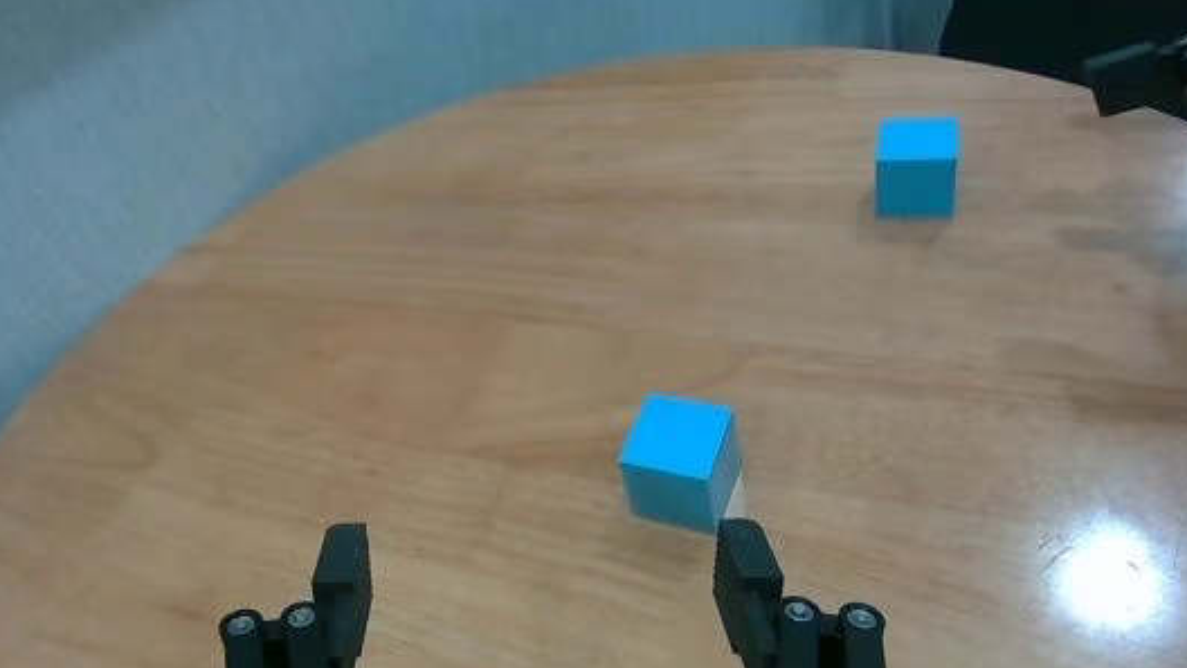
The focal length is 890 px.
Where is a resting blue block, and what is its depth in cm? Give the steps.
Position in the image: (684, 453)
Opposite edges: (666, 520), (696, 400)
Apparent span = √((696 - 666)² + (520 - 400)²) = 124 px
Physical span ≈ 4.1 cm
Distance from the camera = focal length · physical span / apparent span = 890 · 4.1 / 124 = 29.4 cm
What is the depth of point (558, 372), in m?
0.364
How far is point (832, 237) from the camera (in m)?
0.378
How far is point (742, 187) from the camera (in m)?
0.420
